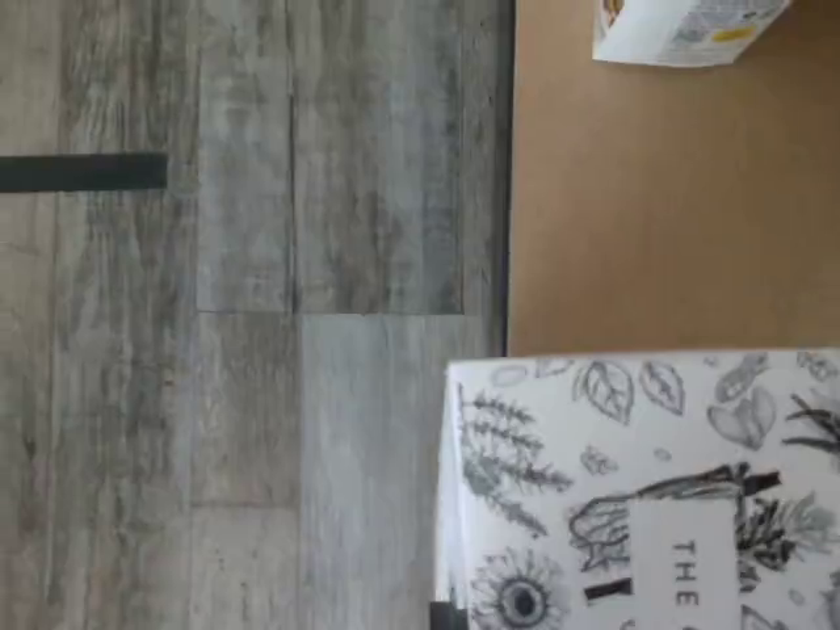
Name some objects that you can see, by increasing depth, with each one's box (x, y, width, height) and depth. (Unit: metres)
white food carton: [593, 0, 196, 67], 0.293 m
black metal bar: [0, 152, 168, 41], 0.403 m

